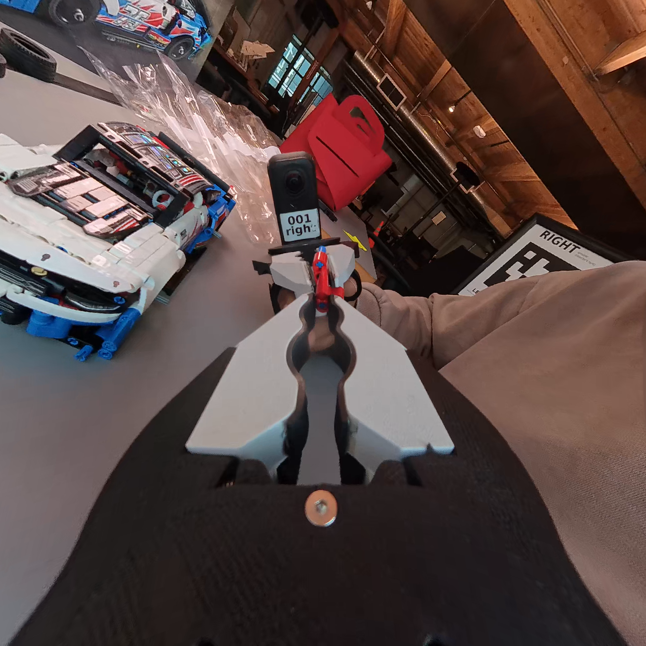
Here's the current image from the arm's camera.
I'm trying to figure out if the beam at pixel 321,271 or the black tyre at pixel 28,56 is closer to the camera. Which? The beam, I think.
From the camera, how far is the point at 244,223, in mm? The point at 244,223 sits about 413 mm away.
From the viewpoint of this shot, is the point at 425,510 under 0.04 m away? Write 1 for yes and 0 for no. 0
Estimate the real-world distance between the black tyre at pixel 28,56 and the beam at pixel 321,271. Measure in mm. roughly 430 mm
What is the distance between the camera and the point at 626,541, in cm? The point at 626,541 sits about 15.6 cm away.
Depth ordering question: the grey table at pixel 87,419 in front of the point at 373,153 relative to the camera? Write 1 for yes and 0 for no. 1
